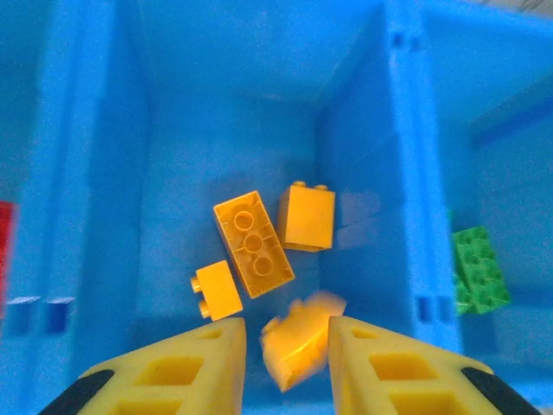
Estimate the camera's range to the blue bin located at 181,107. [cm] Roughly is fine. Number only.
25
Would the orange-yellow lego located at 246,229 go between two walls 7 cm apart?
Yes
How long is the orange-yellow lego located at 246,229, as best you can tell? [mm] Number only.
64
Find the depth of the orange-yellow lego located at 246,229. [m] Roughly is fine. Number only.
0.22
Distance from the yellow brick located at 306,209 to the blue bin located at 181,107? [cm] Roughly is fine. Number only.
12
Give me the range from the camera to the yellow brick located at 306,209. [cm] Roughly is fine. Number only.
23
